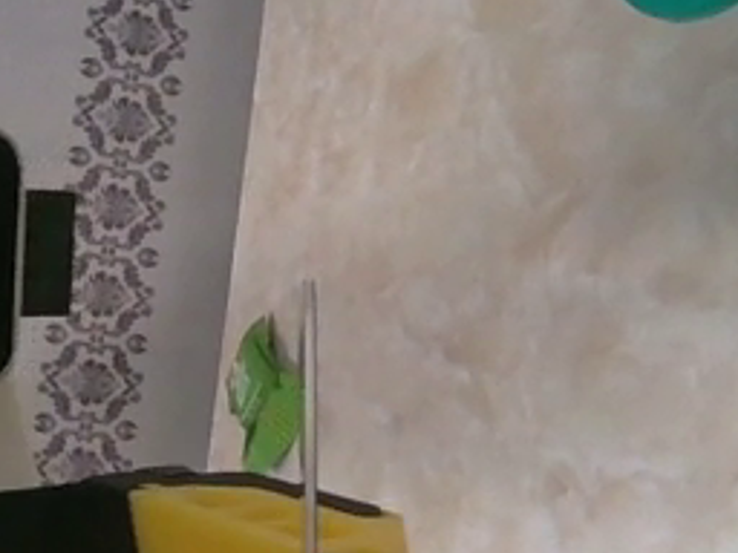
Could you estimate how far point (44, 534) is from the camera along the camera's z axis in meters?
0.174

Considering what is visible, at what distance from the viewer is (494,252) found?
472 mm

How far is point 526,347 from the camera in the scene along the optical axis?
0.440 metres

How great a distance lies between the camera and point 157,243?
77.8 cm

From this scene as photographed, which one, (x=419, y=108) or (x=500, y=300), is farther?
(x=419, y=108)

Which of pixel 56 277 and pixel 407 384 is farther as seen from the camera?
pixel 407 384

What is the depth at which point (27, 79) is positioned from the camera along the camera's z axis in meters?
0.741

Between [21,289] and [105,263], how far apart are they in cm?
58.5

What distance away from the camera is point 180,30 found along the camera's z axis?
2.596ft

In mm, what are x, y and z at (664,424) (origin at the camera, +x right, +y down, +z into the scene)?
(95, 48, 368)

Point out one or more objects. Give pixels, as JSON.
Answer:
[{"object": "card", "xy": [312, 514]}]

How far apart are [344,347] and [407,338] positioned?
65 mm

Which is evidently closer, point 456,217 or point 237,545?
point 237,545

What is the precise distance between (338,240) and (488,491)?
19.7cm

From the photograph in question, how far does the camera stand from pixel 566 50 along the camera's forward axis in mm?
448

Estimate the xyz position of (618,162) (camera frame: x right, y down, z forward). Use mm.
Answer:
(87, -40, 409)

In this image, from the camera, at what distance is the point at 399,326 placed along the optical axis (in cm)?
53.1

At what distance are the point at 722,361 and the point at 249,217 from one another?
0.425m
